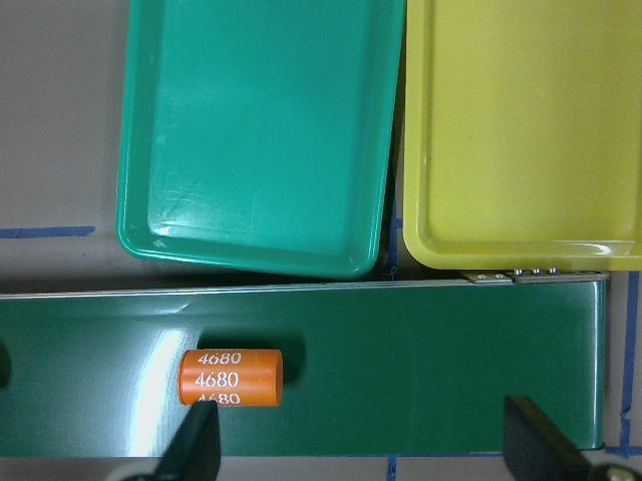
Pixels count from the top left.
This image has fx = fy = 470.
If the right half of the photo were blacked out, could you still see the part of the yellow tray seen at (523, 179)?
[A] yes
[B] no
[B] no
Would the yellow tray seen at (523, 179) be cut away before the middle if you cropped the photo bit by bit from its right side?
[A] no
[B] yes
[B] yes
